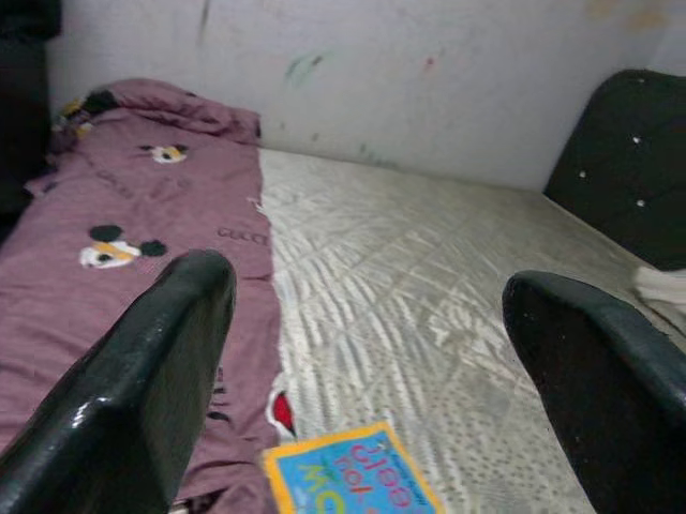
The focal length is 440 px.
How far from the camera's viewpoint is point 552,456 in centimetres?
62.0

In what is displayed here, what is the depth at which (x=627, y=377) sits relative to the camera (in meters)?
0.064

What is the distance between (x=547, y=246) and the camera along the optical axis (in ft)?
4.544

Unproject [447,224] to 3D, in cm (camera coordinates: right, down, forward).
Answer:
(30.5, -9.5, 131.1)

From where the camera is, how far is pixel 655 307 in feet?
3.747

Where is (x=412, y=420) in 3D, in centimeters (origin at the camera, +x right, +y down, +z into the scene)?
(9.3, 23.4, 61.6)

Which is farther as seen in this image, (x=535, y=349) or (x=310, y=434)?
(x=310, y=434)

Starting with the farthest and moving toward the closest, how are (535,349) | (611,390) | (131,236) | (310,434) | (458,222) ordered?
(458,222) → (131,236) → (310,434) → (535,349) → (611,390)

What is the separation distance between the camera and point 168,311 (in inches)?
2.78

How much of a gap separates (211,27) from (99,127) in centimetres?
44.1

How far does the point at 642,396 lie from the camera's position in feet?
0.199

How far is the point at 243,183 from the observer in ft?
3.614

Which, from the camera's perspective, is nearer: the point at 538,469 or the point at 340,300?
the point at 538,469

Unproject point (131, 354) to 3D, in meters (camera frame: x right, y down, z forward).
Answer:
(-0.030, 0.014, 0.061)

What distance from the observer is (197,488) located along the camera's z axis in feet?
1.360

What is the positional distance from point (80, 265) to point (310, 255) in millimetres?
425

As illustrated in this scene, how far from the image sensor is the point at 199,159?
1.158m

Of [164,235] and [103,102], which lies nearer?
[164,235]

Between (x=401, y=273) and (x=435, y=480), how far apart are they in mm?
492

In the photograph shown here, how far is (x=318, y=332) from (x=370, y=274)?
0.243 meters

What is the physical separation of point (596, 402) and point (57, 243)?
2.790 feet

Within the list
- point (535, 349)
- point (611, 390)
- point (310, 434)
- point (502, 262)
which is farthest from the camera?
point (502, 262)

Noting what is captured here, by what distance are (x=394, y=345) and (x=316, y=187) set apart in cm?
67.3
